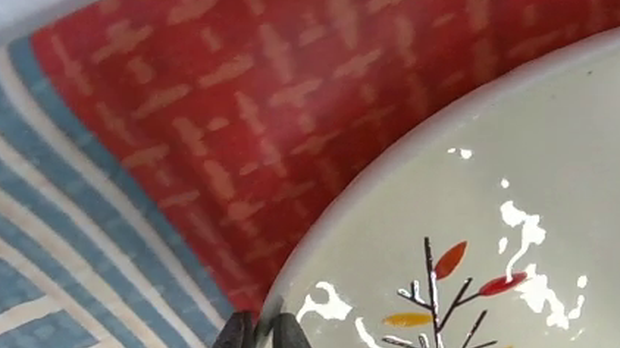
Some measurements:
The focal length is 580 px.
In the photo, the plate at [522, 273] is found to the right of the gripper.
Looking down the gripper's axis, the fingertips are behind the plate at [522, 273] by 0.016 metres.
